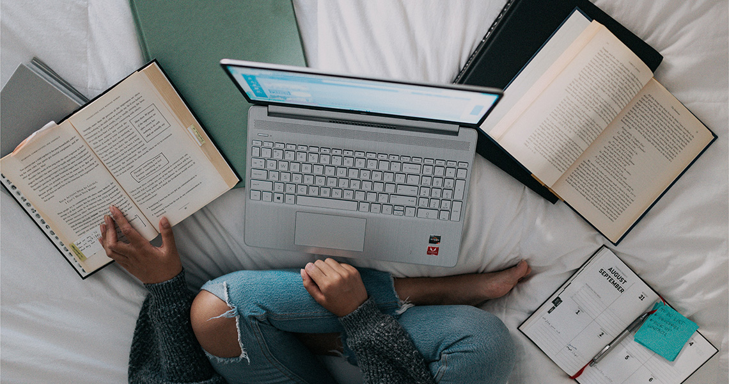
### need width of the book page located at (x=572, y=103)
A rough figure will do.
13 cm

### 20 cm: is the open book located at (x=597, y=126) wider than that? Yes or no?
yes

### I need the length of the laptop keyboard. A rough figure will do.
33 cm

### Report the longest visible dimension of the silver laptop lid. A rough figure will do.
36 cm

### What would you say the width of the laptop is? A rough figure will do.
35 cm

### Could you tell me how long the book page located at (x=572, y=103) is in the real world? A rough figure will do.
24 cm

